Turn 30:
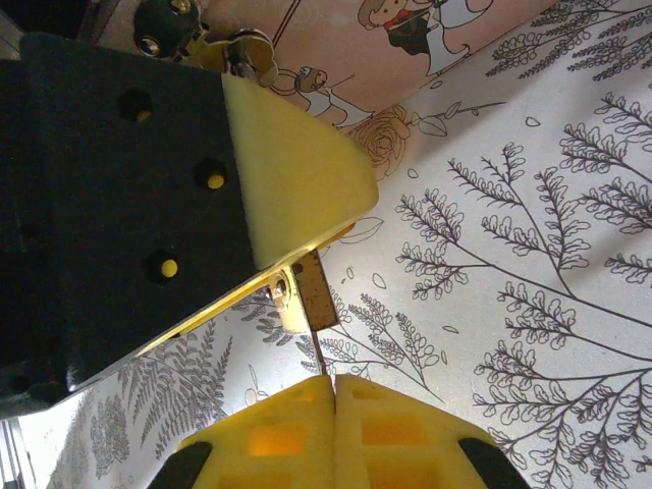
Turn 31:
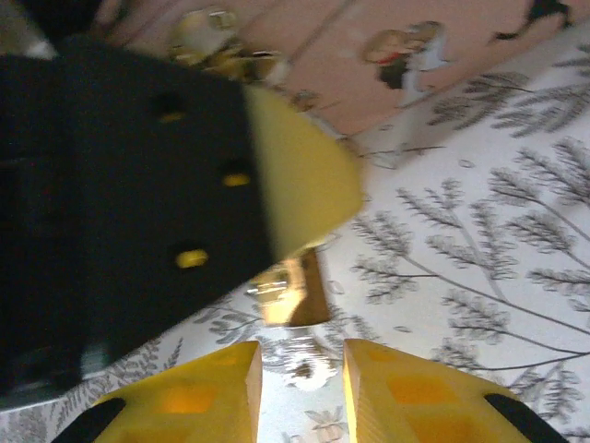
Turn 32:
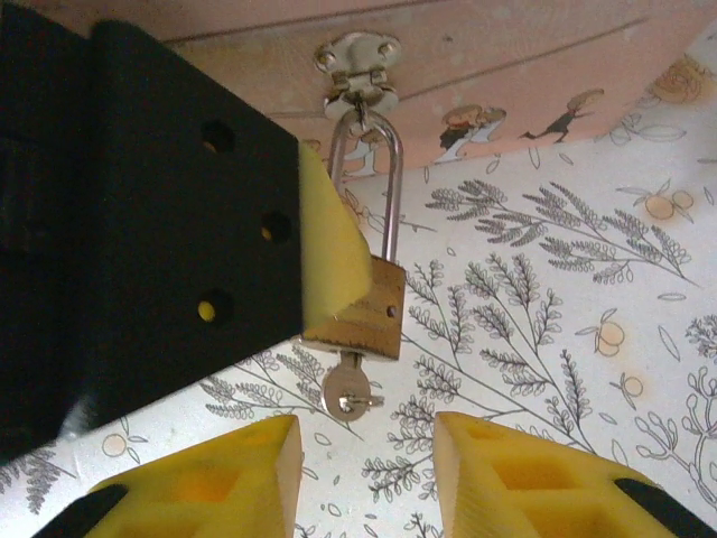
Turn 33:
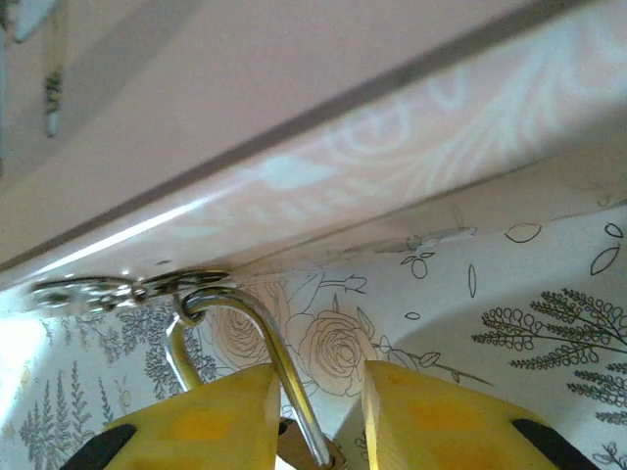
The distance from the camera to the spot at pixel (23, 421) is 0.250 m.
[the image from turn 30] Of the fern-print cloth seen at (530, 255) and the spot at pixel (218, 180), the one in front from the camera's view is the spot at pixel (218, 180).
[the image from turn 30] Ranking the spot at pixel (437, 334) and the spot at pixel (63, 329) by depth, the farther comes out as the spot at pixel (437, 334).
